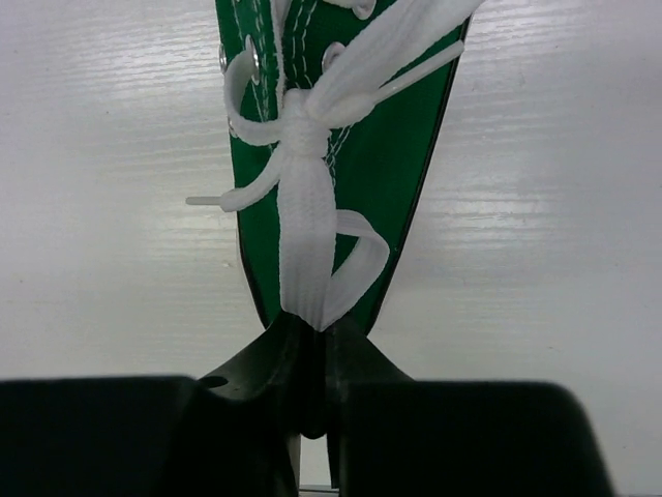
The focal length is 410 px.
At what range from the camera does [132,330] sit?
0.210 meters

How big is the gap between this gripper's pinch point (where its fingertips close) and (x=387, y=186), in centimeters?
5.1

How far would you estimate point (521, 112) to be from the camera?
0.501 ft

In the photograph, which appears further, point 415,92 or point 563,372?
point 563,372

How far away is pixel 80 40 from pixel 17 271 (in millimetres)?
119

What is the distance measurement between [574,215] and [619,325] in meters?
0.059

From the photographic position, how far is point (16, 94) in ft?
0.553

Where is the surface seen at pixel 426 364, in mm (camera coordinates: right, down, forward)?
(46, 56, 201)

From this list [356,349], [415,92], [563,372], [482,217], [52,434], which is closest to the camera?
[52,434]

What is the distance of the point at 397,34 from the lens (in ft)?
0.331

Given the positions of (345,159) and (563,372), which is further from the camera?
(563,372)

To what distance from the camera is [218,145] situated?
0.553ft

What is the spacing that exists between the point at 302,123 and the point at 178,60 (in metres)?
0.086

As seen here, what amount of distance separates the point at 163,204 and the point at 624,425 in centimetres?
24.8

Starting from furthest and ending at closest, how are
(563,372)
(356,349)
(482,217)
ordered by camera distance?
(563,372), (482,217), (356,349)

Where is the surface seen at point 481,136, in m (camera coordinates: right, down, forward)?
(0.057, -0.045, 0.157)

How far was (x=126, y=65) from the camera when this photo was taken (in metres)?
0.160

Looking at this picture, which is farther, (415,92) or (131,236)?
(131,236)

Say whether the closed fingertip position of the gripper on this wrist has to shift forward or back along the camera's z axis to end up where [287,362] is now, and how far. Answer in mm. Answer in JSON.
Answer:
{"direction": "back", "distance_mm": 64}

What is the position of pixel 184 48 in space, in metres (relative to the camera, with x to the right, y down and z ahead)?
(-0.057, -0.078, 0.155)

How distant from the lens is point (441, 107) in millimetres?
151

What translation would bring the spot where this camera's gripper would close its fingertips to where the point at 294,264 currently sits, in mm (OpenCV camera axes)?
(-5, -16, -39)

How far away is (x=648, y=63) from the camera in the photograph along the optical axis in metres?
0.143

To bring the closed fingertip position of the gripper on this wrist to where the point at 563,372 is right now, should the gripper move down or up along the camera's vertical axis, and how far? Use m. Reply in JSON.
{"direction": "down", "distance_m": 0.039}

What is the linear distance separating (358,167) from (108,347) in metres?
0.168

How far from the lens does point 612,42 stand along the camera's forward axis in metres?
0.141

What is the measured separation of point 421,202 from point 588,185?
0.065 m
